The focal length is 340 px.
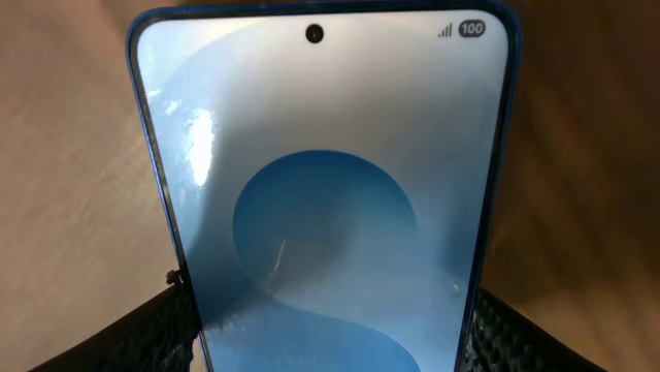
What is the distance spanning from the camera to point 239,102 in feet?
0.223

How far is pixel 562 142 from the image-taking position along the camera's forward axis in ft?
0.244

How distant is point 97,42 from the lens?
0.242 ft

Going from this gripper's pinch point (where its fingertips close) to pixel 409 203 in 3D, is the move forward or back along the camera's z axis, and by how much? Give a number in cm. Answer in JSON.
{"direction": "back", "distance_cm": 2.1}

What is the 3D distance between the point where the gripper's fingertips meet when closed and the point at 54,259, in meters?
0.087

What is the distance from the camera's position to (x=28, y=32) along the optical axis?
74 millimetres

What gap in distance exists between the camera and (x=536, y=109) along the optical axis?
72 millimetres

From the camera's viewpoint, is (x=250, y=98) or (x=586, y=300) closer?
(x=250, y=98)

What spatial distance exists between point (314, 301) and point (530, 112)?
68mm

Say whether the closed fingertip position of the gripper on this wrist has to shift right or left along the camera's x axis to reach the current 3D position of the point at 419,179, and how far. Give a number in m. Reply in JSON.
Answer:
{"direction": "right", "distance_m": 0.020}

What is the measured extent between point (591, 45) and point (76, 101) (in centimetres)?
11.4

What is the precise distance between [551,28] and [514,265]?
2.27 inches

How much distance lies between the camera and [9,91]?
0.080m

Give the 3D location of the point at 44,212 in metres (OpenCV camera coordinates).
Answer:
(-0.083, 0.007, 0.096)

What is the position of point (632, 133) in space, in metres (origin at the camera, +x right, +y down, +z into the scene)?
(0.065, -0.012, 0.072)

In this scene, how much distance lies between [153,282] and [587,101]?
4.89 inches

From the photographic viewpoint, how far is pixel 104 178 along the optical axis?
8.9 cm

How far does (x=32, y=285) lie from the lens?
4.30 inches

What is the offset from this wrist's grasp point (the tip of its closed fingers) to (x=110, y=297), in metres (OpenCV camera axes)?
(-0.071, 0.002, 0.013)

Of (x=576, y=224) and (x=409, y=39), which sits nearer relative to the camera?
(x=409, y=39)

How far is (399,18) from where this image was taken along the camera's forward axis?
0.061 m

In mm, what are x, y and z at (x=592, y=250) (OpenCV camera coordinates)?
(67, 16, 85)

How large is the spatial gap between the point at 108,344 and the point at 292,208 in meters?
0.043

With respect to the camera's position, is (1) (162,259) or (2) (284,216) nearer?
(2) (284,216)

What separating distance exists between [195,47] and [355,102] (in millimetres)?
33
